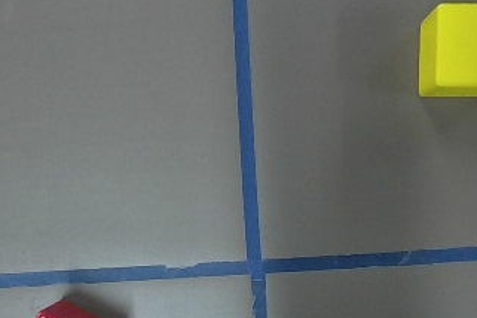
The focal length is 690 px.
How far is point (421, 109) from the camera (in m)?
0.467
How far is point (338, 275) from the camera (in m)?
0.479
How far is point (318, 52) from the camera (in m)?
0.465
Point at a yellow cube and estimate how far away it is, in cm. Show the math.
Pixel: (468, 54)
Edge pixels: (469, 3), (469, 95)
Size in pixels = 95 - 3 = 92 px
Actual size ≈ 5.5 cm
Distance from the camera = focal length · actual size / size in pixels = 690 · 5.5 / 92 = 41.2 cm
